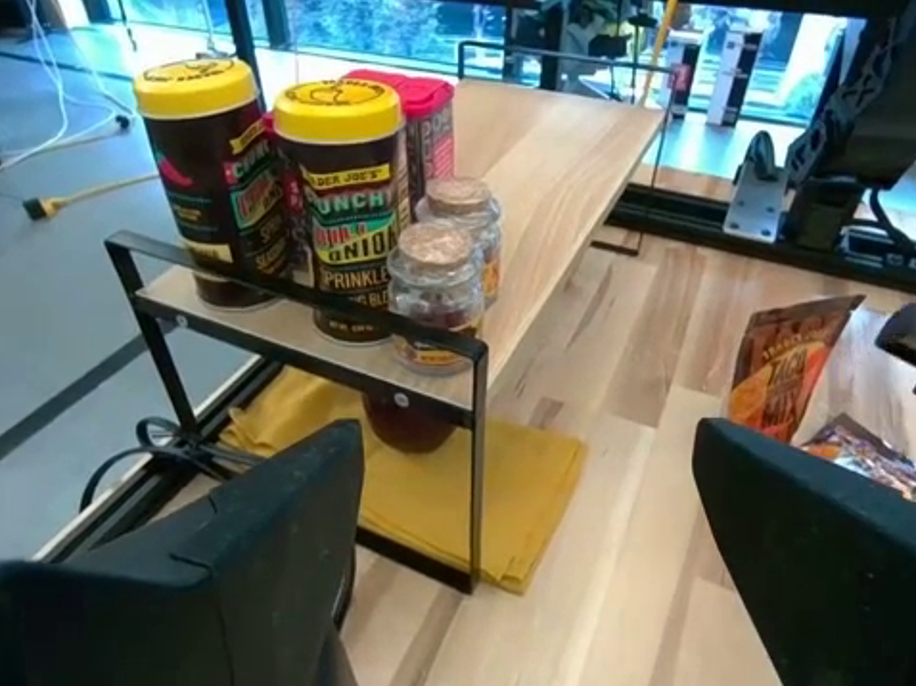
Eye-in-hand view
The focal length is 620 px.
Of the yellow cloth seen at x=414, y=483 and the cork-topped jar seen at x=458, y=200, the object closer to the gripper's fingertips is the cork-topped jar.
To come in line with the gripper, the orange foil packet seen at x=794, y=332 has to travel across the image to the left.
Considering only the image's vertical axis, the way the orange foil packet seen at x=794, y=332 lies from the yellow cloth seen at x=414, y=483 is up.
